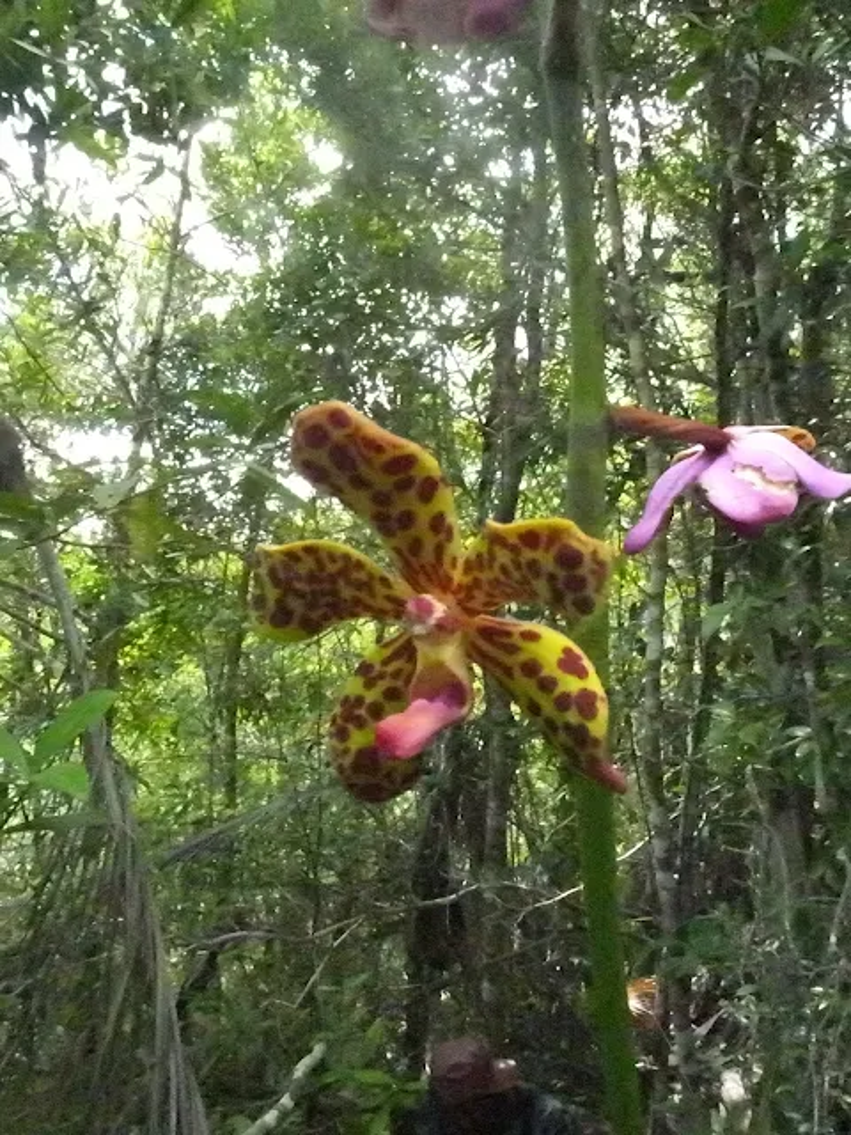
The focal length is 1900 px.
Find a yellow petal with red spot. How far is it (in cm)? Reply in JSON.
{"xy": [383, 488], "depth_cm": 23.8}
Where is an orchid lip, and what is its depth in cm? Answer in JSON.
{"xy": [421, 722], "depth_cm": 21.9}
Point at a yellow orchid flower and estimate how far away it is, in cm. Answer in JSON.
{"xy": [433, 609], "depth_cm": 24.5}
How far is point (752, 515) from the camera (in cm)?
21.3
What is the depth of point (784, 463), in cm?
21.7
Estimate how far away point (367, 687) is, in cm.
25.5
